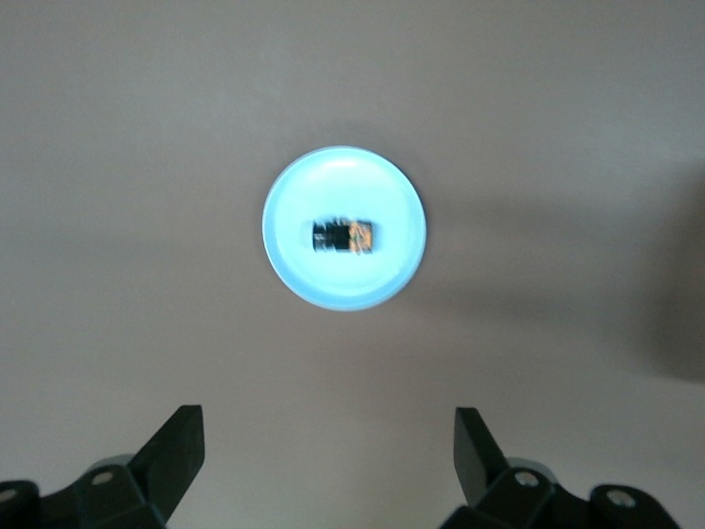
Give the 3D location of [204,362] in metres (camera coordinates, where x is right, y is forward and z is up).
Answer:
(-0.202, 0.566, -0.123)

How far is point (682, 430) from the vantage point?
1.748 feet

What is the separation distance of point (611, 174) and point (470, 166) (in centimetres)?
15.4

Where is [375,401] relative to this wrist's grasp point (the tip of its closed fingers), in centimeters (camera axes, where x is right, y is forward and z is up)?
(3.5, 39.5, -11.1)

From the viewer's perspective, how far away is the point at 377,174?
48.0 centimetres

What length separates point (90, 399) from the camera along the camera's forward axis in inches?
23.46

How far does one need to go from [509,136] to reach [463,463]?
1.341 ft

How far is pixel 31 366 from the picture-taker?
1.937ft

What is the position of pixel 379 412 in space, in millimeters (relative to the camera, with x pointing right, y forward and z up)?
(31, 563, -189)

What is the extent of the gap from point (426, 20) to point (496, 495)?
1.533 feet

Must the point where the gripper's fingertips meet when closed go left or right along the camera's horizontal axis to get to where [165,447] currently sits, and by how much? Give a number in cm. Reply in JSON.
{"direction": "left", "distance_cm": 4.4}

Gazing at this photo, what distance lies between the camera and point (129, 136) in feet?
1.640

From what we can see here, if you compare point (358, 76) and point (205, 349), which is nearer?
point (358, 76)

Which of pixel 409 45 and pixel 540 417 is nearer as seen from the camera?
pixel 409 45

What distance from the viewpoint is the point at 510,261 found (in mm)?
499

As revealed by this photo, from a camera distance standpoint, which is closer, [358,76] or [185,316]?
[358,76]

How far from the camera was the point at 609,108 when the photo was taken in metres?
0.450

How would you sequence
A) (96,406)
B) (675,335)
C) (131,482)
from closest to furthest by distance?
(131,482), (675,335), (96,406)

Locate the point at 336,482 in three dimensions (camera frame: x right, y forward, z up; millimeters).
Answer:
(-27, 596, -299)

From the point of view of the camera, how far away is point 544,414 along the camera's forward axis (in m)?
0.544

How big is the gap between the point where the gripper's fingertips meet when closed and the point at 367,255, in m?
0.352

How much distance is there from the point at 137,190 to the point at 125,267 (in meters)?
0.101

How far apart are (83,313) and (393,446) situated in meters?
0.451

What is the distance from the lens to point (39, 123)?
0.505m

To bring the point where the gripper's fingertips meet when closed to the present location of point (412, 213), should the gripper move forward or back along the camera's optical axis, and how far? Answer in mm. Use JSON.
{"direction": "forward", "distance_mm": 319}

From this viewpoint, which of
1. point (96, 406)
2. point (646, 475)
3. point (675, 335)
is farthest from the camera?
point (96, 406)

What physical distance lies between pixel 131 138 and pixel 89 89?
70mm
